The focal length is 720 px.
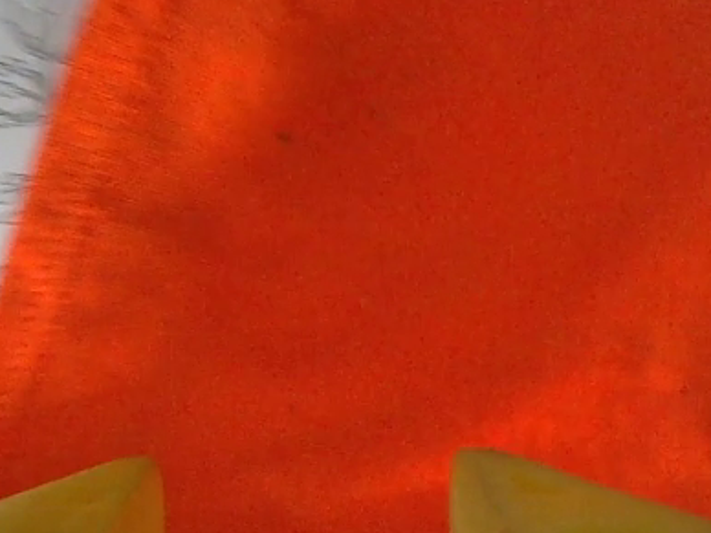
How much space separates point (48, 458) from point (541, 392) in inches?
6.09

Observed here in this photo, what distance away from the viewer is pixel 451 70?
206mm

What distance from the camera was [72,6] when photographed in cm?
15.8

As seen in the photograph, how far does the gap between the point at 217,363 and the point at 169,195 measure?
4.7 centimetres

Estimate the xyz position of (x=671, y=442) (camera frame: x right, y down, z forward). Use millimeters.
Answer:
(117, 65, 278)

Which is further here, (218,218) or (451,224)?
(451,224)

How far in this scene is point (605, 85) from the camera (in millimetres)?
233

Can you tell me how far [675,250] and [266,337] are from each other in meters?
0.153

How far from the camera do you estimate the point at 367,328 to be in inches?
8.25

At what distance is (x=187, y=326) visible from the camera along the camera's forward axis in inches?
7.25

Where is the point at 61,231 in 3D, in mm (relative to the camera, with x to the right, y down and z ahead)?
(-71, -8, 165)

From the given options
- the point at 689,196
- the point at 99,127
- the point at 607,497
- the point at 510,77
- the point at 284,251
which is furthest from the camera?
the point at 689,196

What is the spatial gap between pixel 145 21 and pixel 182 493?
12.3cm

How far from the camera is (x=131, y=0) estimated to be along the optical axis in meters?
0.163

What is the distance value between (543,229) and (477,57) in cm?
5.9

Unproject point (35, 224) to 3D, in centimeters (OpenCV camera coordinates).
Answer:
(-7.6, -1.0, 16.3)

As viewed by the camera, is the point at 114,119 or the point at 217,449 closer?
the point at 114,119

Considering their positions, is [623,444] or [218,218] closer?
[218,218]

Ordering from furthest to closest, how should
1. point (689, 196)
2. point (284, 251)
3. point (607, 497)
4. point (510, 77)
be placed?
point (689, 196), point (510, 77), point (284, 251), point (607, 497)

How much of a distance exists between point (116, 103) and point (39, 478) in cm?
9.5

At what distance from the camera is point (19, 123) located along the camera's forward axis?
0.518 feet

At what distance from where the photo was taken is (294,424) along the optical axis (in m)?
0.204

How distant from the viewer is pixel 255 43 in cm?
17.9
